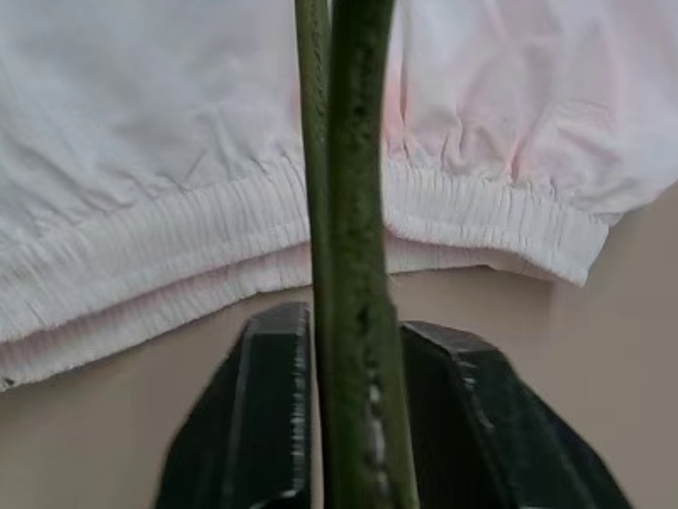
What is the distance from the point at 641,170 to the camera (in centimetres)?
25.9

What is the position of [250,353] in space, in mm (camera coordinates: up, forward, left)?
(-11, 72, 9)

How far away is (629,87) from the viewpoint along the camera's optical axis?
0.922ft

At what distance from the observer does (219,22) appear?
22.0 centimetres

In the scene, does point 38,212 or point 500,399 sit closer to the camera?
point 500,399

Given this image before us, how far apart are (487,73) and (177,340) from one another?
15.5 cm

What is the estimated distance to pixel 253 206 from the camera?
0.207 metres

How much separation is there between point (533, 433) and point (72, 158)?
0.156m

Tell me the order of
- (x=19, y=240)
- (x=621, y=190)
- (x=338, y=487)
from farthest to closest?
(x=621, y=190)
(x=19, y=240)
(x=338, y=487)

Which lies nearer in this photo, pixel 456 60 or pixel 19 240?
pixel 19 240

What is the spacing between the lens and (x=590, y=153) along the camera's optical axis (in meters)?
0.258

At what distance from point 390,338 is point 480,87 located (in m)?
0.209

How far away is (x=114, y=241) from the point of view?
0.181 metres

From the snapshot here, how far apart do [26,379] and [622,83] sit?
0.248m

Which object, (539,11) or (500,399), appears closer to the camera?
(500,399)

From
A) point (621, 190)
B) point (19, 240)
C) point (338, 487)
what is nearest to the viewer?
point (338, 487)

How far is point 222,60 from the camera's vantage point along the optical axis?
8.54 inches

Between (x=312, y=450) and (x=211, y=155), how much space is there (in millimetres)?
156

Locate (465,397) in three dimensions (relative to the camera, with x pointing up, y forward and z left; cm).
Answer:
(-1.5, 6.8, -1.3)

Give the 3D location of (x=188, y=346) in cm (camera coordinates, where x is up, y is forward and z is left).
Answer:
(-2.8, 19.8, 4.5)

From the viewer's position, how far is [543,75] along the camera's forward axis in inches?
10.66

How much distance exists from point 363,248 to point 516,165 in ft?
0.637

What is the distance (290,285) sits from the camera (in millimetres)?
213
